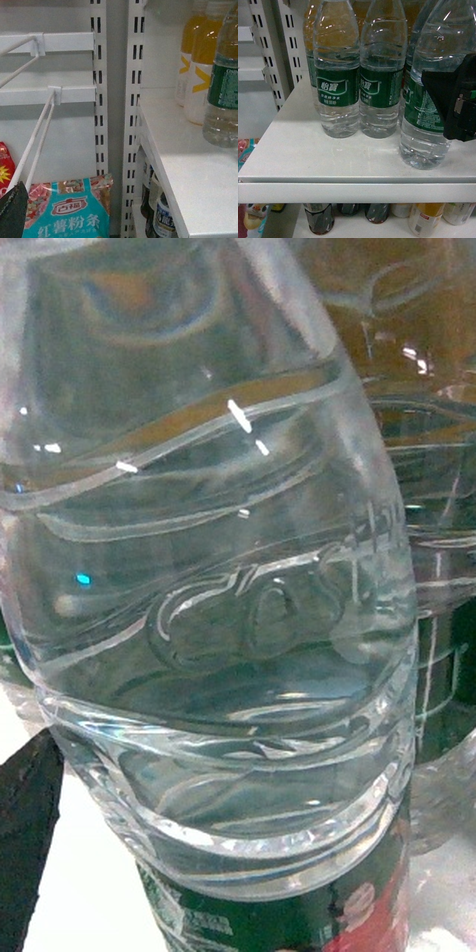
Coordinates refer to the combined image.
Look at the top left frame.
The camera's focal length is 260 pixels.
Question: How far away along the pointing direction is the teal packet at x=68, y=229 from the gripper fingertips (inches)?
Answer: 10.1

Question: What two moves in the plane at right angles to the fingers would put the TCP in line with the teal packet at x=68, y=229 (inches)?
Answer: 3.4 to the left, then 12.8 down

